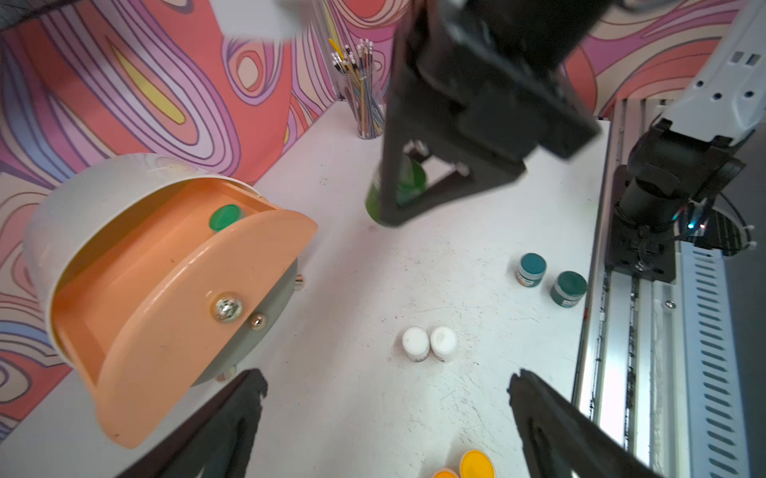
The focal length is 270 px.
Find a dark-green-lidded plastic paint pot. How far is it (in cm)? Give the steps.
Pixel: (570, 286)
Edges: (558, 304), (579, 274)
Size in the image = √((579 − 558)² + (304 − 274)²) = 37 px
True size ≈ 4.4 cm
Depth = focal length × true size / size in the image = 270 × 4.4 / 37 = 32.1 cm
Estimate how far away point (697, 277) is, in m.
0.332
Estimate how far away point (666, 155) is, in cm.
29.3
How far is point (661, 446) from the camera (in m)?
0.256
